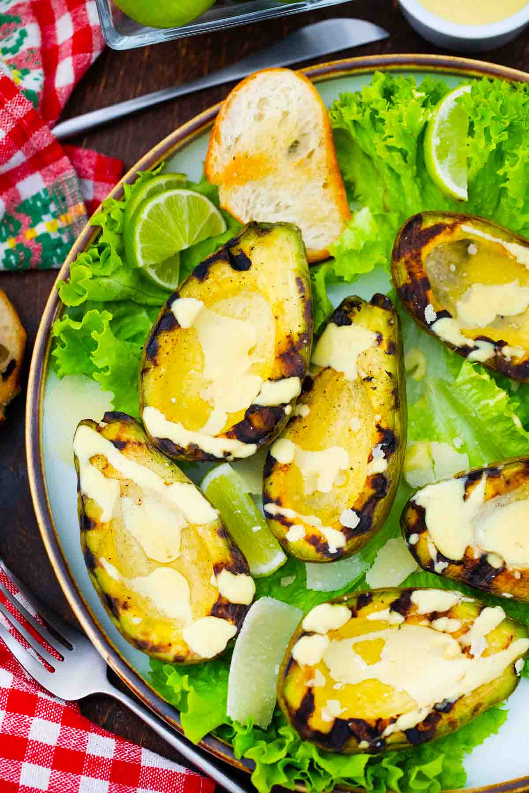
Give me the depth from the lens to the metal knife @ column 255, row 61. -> 55.7 centimeters
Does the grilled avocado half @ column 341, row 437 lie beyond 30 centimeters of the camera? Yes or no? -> yes
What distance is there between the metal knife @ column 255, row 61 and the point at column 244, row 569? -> 22.1 centimeters
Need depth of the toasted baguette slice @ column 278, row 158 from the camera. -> 53.1 centimeters
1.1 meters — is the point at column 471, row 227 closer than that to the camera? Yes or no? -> yes
